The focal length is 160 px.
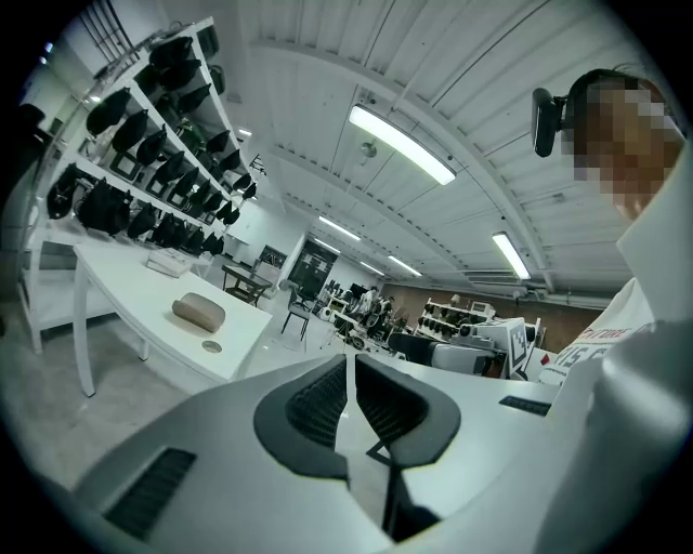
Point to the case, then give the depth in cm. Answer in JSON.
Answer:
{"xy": [197, 313], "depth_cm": 37.0}

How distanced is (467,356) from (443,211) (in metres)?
2.813

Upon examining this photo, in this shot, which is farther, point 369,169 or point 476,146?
point 369,169

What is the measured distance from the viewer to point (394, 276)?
186.31 inches

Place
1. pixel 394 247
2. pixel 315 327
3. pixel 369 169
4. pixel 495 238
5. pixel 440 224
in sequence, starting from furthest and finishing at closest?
1. pixel 394 247
2. pixel 315 327
3. pixel 440 224
4. pixel 369 169
5. pixel 495 238

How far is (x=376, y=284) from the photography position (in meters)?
4.799

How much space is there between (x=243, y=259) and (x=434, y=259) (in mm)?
5094

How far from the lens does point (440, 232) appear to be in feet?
9.423

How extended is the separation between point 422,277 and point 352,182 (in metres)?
3.432

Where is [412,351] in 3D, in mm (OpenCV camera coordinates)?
(91, 107, 211)

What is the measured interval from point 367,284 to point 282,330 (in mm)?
2874

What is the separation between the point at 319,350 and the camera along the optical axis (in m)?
2.575

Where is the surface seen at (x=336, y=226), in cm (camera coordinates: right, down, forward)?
(-29.0, -124.8, 404.2)

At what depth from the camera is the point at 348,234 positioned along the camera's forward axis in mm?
4133

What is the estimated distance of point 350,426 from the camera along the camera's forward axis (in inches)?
48.96

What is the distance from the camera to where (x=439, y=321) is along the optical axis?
3785mm

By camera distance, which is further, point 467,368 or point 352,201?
point 352,201

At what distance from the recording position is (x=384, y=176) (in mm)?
2234
